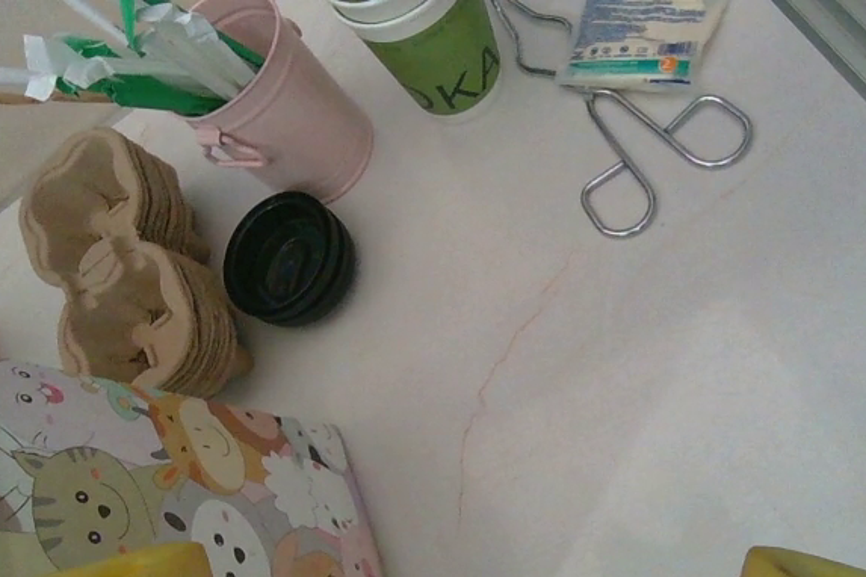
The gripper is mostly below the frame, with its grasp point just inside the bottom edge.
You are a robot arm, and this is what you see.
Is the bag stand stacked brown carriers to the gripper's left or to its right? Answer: From what I can see, left.
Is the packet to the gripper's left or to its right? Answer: From what I can see, right.
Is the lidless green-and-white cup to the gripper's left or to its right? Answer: From what I can see, left.
